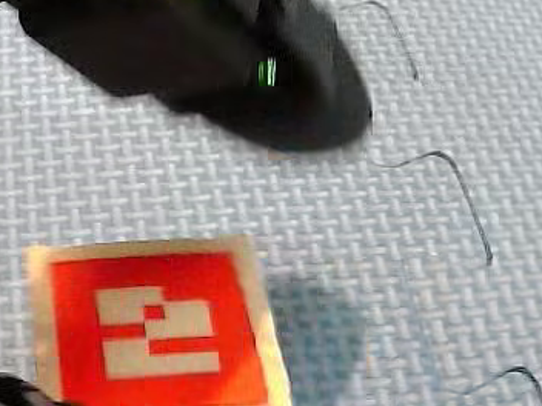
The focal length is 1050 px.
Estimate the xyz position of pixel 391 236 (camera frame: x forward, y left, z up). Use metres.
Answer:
(0.218, -0.025, -0.007)

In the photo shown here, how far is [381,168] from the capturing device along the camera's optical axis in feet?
0.762

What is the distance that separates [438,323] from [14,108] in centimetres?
10.4

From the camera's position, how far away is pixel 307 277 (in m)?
0.205

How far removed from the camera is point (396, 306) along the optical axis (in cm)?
20.4

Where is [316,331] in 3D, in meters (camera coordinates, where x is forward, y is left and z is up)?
(0.196, -0.009, -0.024)

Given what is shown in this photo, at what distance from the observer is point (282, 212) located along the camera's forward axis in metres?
0.217

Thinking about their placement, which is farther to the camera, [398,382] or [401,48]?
[401,48]

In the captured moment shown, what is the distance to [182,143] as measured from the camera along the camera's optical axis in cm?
22.4

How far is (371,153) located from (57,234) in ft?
0.245

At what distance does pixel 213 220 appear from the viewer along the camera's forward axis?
0.693 feet

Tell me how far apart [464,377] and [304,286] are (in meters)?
0.036

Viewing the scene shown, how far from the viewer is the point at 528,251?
8.72 inches

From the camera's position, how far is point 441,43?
0.272 meters
